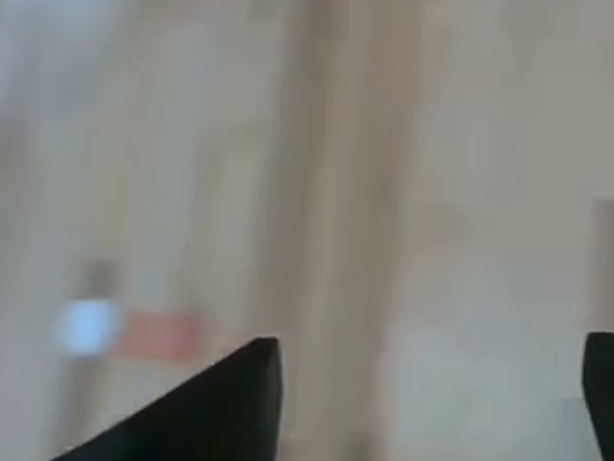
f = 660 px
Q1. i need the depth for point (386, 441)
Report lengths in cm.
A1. Estimated at 28.4 centimetres.

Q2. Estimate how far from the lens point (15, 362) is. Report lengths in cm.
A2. It's roughly 41.5 centimetres from the lens.

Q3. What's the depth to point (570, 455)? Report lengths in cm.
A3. I'd estimate 24.4 centimetres.

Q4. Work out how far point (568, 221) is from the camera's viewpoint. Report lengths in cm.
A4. Looks like 26.7 centimetres.

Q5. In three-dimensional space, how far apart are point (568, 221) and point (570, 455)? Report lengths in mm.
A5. About 94 millimetres apart.

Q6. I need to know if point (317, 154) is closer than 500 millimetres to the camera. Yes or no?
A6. Yes

